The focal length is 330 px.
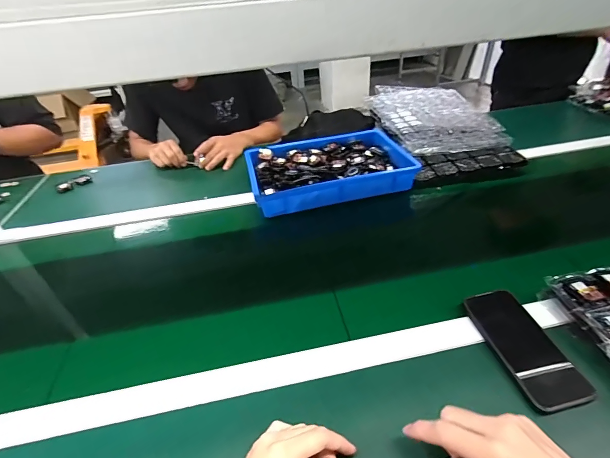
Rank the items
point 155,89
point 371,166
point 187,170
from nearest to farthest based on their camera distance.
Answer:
1. point 371,166
2. point 187,170
3. point 155,89

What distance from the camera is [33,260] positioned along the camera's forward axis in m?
0.787

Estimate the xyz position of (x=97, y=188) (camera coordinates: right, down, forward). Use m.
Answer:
(-0.574, -0.113, 0.906)

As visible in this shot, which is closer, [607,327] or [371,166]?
[607,327]

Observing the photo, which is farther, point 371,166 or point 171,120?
point 171,120

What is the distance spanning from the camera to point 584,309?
0.432 m

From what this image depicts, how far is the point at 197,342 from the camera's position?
46.7 cm

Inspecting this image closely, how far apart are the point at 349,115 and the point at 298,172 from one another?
31.1 centimetres

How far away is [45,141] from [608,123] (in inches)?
71.07

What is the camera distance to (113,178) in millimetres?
927

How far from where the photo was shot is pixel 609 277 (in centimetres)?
45.3

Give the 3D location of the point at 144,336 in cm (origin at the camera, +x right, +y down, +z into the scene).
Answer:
(-23.0, 15.4, 46.8)

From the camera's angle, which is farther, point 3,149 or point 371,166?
point 3,149

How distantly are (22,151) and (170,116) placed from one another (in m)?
0.472

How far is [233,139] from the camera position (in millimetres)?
971

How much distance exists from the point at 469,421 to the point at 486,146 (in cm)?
72.2

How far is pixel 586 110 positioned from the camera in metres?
1.035

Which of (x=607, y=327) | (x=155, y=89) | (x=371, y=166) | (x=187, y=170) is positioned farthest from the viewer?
(x=155, y=89)

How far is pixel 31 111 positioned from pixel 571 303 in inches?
58.17

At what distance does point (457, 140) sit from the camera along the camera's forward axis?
81.0 cm

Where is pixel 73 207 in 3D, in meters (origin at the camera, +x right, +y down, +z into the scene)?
(-0.610, -0.056, 0.861)

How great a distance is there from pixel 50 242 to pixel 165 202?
0.279m

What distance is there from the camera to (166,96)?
3.479ft
